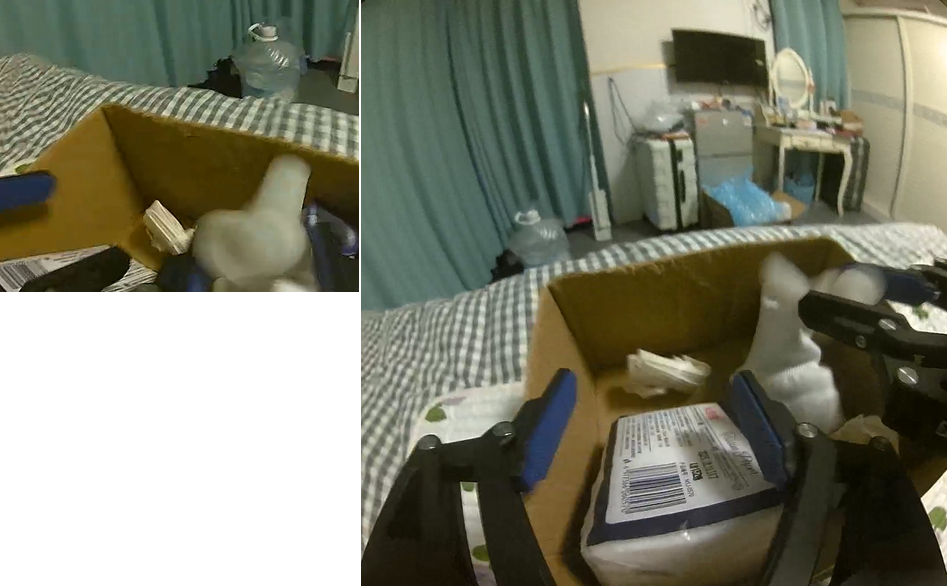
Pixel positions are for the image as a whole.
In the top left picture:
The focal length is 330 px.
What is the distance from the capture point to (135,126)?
8.99 inches

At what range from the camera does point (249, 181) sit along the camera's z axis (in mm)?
197

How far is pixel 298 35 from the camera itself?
1.924 meters

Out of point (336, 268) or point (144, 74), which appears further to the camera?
point (144, 74)

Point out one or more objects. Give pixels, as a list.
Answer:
- water jug (267, 61)
- white sock (258, 268)

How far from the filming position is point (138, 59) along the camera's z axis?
1455mm

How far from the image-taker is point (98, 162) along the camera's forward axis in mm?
244

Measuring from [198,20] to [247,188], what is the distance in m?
1.699

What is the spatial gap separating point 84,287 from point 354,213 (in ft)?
0.459

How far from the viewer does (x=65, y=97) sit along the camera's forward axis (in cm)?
53.5

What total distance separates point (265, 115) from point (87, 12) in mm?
1009

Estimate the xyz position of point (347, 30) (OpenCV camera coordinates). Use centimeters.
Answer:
(95.2, -68.6, 168.8)

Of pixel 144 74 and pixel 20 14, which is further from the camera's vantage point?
pixel 144 74

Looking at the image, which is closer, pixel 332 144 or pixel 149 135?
pixel 149 135

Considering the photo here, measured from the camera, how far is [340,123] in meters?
0.326

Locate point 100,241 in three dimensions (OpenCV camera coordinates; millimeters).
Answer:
(-67, 76, 259)

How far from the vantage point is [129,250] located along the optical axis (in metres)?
0.266

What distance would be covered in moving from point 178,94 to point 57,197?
0.267m
